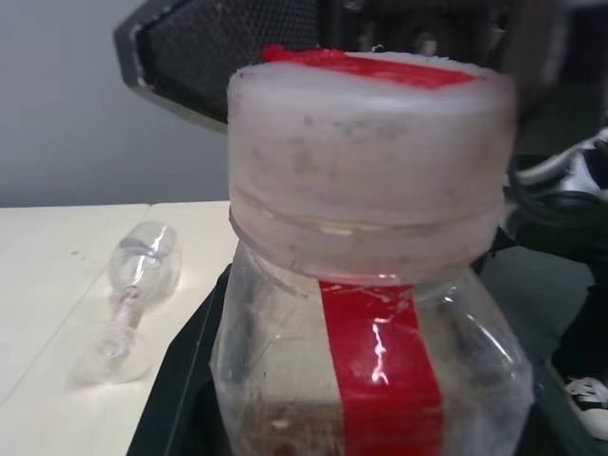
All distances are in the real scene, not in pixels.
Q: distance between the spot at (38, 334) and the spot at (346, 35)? The direct distance between the spot at (38, 334) and the spot at (346, 35) works out to 41.7 cm.
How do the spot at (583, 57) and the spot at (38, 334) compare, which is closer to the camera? Of the spot at (583, 57) and the spot at (38, 334), the one in front from the camera's view is the spot at (583, 57).
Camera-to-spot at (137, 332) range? The spot at (137, 332) sits 35.4 cm from the camera.
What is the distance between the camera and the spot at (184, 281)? Measured from the camera, the spot at (184, 281) is 42.1 cm away.
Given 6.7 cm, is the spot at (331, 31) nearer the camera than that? no
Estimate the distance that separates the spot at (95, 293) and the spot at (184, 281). The Euclidean distance from the spot at (95, 293) to the spot at (184, 281) measures 10.1 cm.
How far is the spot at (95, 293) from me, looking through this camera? The camera is separated from the spot at (95, 293) by 41.5 cm.
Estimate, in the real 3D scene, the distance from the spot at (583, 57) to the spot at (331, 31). The vector from the spot at (583, 57) to the spot at (331, 31) has a length of 6.7 cm.
